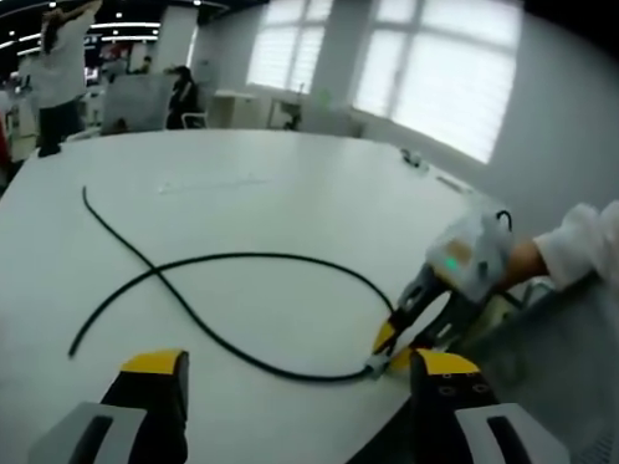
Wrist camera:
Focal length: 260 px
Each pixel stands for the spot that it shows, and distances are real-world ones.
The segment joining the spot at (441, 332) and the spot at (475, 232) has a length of 5 inches.
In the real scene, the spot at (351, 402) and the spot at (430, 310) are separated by 9 inches, point to point.
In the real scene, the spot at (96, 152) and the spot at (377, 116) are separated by 98 inches, point to point.
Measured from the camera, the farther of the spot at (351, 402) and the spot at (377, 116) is the spot at (377, 116).
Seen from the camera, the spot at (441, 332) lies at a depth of 10 inches.
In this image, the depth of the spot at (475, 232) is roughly 8 inches.
